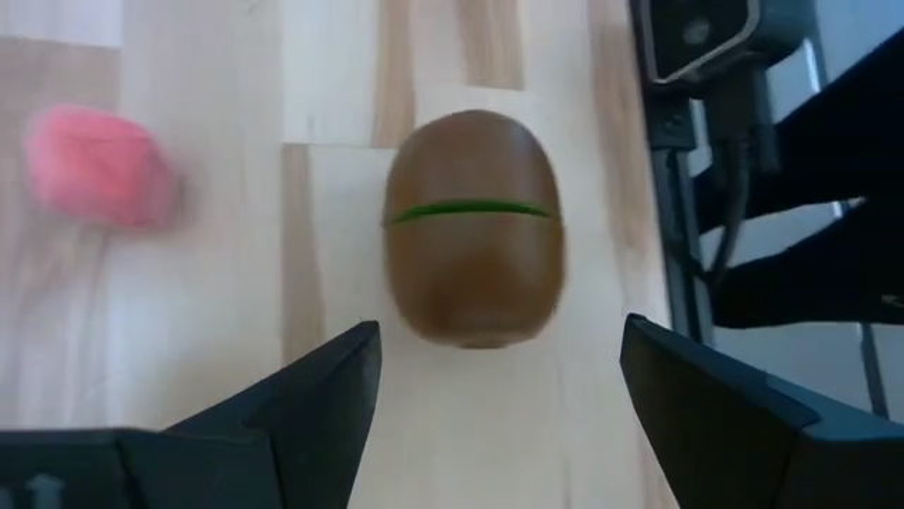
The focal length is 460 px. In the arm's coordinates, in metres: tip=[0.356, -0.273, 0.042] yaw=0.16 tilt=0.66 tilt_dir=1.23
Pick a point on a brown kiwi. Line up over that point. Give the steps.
Brown kiwi: at (476, 228)
Spot straight below the gripper: (486, 340)
Offset right in the picture ≈ -0.006 m
Offset up in the picture ≈ 0.027 m
Picture right, in the arm's axes = (cos(yaw), sin(yaw)) = (cos(0.16), sin(0.16)) = (0.987, 0.159)
Picture up, in the arm's axes = (-sin(yaw), cos(yaw)) = (-0.159, 0.987)
Move = offset right · picture right + offset up · picture up = -0.006 · (0.987, 0.159) + 0.027 · (-0.159, 0.987) = (-0.010, 0.026) m
Target = tip + move = (0.356, -0.273) + (-0.010, 0.026) = (0.346, -0.247) m
Distance to move = √((-0.010)² + 0.026²) = 0.028 m
Lined up before the move (within 0.02 m)? 0.028 ≥ 0.02, so no
